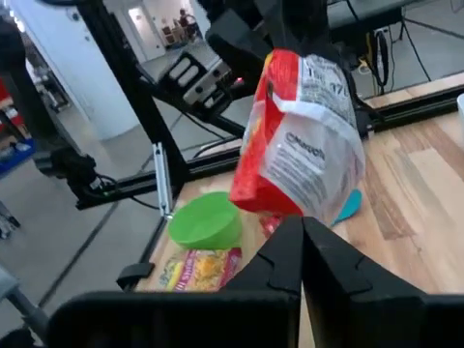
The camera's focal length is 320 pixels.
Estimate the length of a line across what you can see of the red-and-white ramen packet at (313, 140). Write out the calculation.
Actual span ≈ 5.9 cm
Opposite edges: (248, 124), (364, 153)
Span in pixels = √((364 - 248)² + (153 - 124)²) = 120 px
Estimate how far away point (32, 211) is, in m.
3.21
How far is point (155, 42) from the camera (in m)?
4.72
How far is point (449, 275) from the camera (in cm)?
33.3
